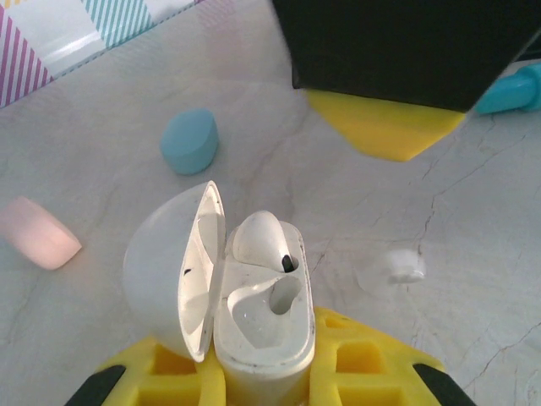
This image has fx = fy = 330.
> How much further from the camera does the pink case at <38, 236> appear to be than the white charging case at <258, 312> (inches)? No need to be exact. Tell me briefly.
Around 5 inches deeper.
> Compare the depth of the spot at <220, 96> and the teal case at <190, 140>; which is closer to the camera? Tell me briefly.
Closer: the teal case at <190, 140>
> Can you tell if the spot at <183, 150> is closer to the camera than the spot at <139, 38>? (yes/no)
Yes.
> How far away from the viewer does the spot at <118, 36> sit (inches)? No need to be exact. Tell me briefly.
The spot at <118, 36> sits about 19 inches away.
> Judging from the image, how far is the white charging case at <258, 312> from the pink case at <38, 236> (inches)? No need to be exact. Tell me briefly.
About 7 inches, straight-line.
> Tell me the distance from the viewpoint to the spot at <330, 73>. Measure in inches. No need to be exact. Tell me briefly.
3 inches, roughly.
